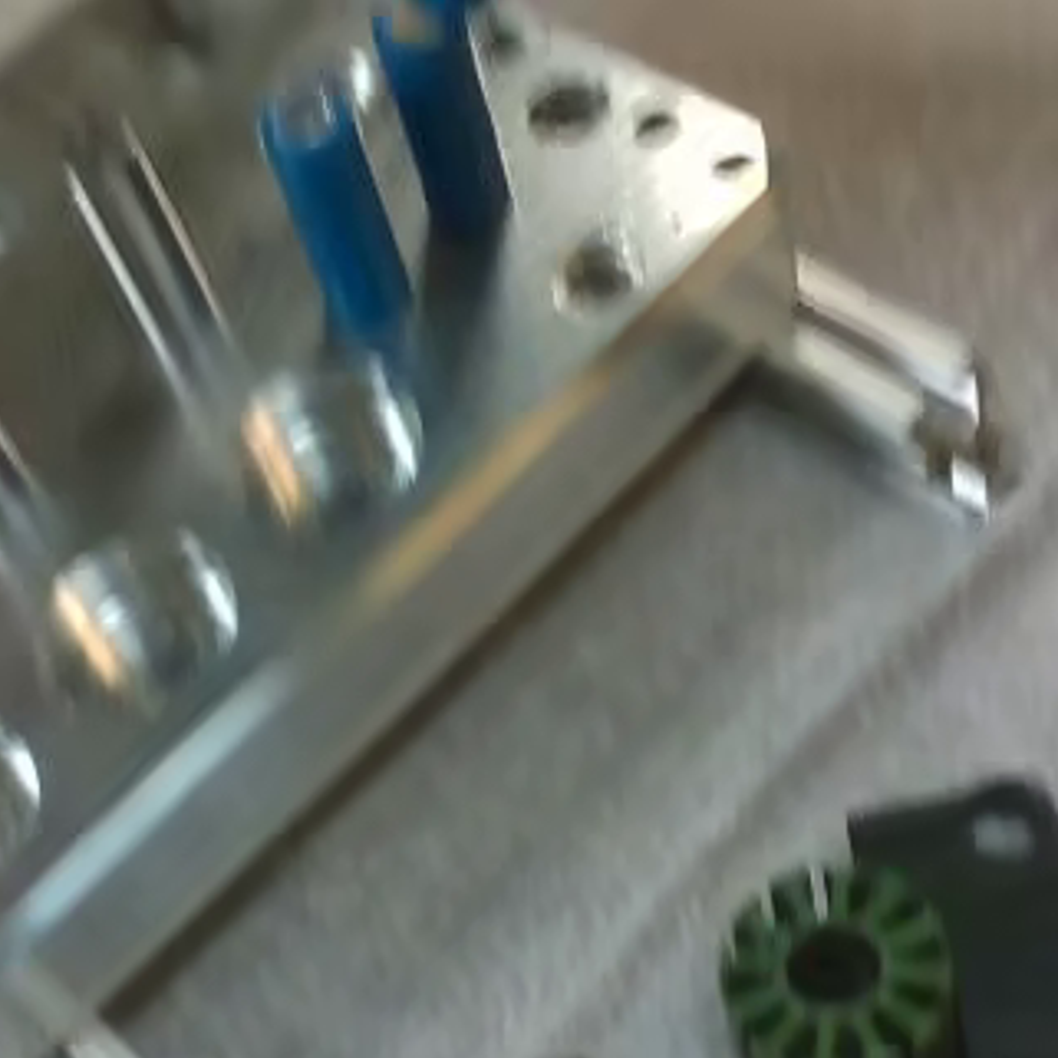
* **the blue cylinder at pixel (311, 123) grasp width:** 2 cm.
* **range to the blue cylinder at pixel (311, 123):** 38 cm.
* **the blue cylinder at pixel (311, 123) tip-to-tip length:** 5 cm.
